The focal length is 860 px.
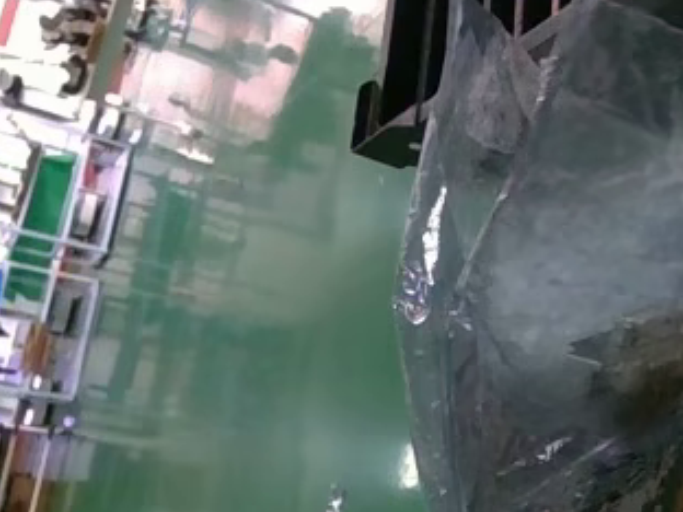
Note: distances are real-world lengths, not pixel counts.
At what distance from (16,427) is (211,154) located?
112.53 inches

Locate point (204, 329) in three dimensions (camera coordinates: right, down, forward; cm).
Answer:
(-67.7, 36.7, 438.4)

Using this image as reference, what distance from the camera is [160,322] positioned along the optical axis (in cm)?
514.7

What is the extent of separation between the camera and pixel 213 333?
4220mm

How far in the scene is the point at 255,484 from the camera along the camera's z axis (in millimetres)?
3298

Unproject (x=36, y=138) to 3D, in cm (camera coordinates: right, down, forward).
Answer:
(-233.5, -90.1, 681.9)

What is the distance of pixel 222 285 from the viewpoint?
14.124ft

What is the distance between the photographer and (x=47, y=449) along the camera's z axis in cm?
659.3

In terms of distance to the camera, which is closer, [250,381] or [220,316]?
[250,381]

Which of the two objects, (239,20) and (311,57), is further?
(239,20)

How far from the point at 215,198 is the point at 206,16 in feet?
5.92

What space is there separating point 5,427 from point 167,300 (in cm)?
221.1

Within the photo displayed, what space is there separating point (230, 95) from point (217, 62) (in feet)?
1.89

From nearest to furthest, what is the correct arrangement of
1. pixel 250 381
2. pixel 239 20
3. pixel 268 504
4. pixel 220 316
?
pixel 268 504 < pixel 250 381 < pixel 220 316 < pixel 239 20

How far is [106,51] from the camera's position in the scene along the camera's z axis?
4.72 m

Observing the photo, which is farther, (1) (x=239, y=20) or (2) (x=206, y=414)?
(1) (x=239, y=20)

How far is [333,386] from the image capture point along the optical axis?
2.91 meters

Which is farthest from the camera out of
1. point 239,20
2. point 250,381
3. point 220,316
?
point 239,20

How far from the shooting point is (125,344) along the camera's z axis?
19.055ft

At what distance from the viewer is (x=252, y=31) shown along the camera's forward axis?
4910mm

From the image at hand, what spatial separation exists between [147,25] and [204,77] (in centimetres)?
225.4

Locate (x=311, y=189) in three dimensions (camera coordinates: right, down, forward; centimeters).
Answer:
(-11.6, -27.4, 356.0)

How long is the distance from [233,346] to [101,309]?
3.13 meters
